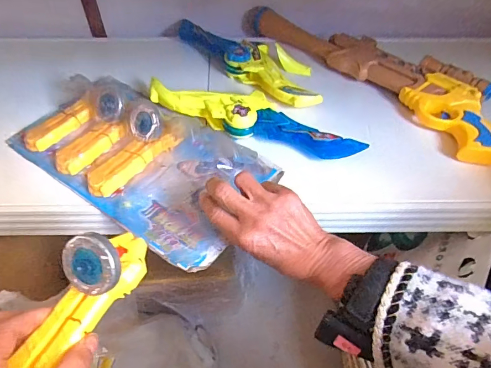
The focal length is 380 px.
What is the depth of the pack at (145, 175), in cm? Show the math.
Edge pixels: (36, 119), (221, 253)
Physical size ~ 28.5 cm
Size in pixels = sqrt((221 - 36)**2 + (253 - 119)**2) = 228 px
Distance = focal length * physical size / size in pixels = 380 * 28.5 / 228 = 47.5 cm
